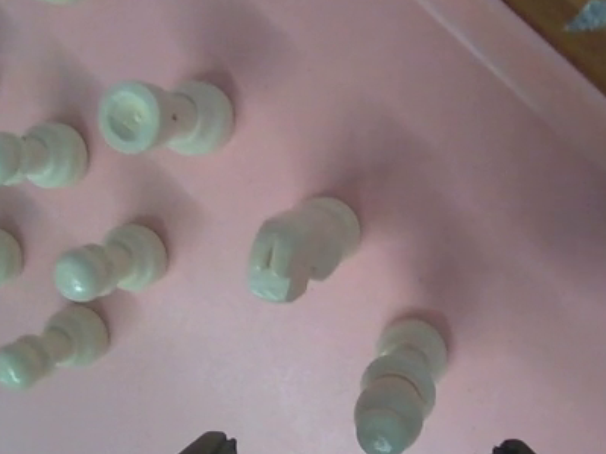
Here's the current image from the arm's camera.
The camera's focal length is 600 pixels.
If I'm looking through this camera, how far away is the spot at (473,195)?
12.8 centimeters

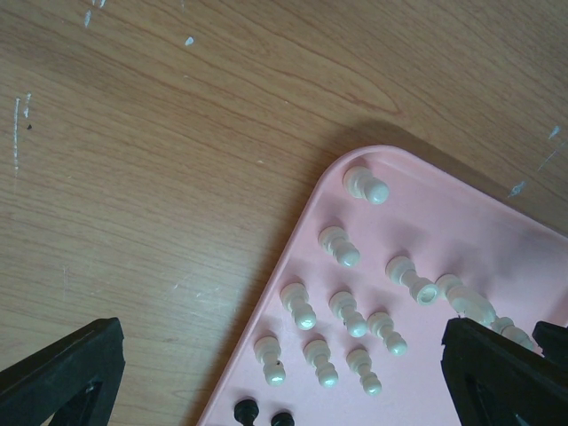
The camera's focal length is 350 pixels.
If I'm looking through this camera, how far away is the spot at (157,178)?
16.7 centimeters

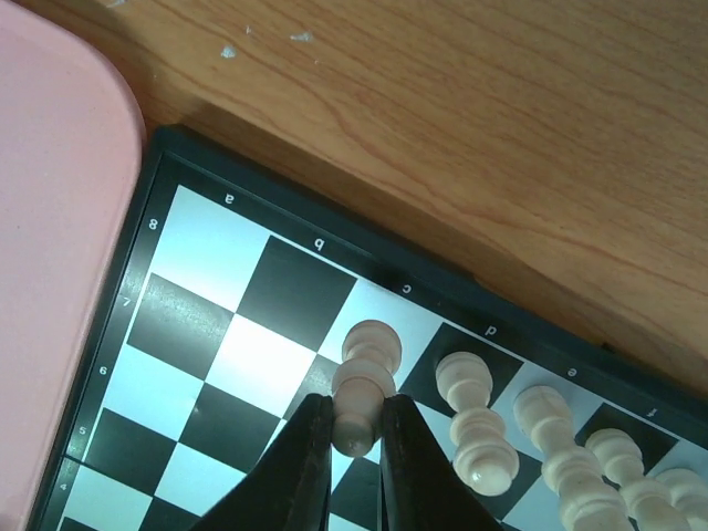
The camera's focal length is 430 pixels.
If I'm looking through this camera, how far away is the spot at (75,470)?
17.9 centimeters

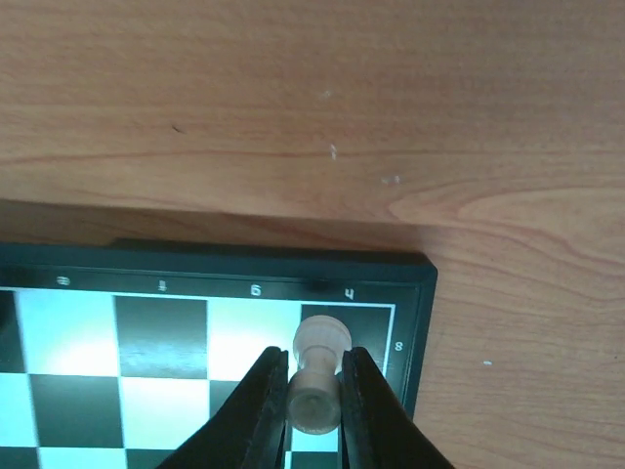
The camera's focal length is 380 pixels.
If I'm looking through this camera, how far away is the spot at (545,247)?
14.8 centimeters

